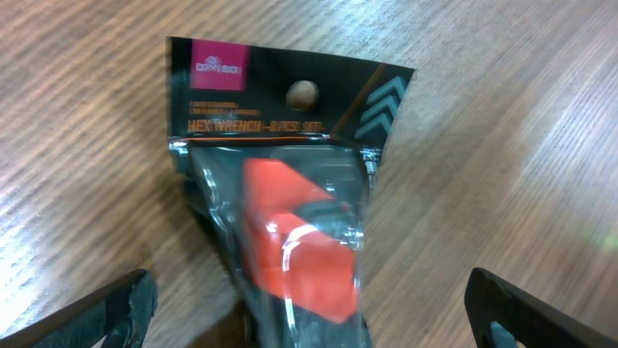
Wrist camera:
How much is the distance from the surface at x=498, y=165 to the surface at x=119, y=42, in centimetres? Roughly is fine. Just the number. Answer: 17
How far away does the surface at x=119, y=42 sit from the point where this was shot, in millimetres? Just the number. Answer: 90
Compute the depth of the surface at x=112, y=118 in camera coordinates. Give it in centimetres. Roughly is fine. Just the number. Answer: 9
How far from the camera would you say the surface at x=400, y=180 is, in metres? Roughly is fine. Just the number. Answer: 0.14
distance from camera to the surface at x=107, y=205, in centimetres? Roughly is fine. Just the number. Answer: 9
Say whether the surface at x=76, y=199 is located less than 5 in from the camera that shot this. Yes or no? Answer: yes
